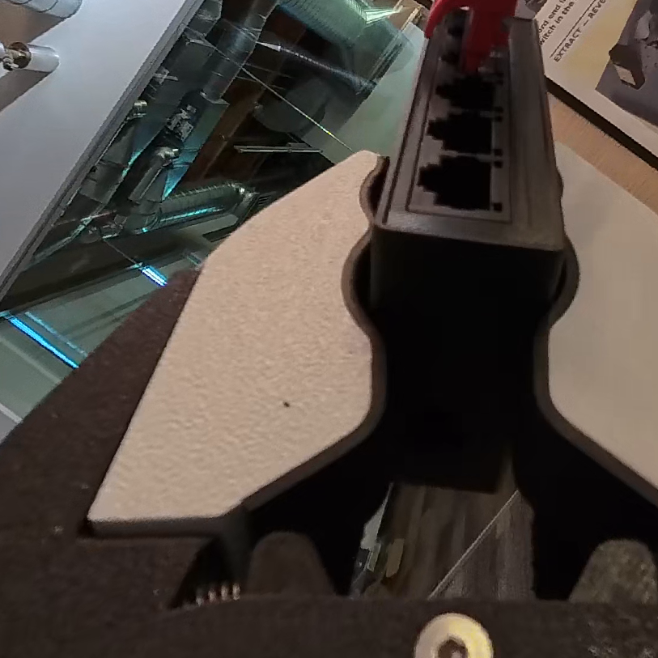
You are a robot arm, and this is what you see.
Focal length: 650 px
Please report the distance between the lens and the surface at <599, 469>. 3 in
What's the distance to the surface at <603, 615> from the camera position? 2 in
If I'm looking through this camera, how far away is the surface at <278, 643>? 2 in
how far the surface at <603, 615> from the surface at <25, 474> 2 in
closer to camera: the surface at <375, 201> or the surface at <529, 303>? the surface at <529, 303>
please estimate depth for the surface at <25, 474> 3 in
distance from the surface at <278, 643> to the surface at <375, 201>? 3 in
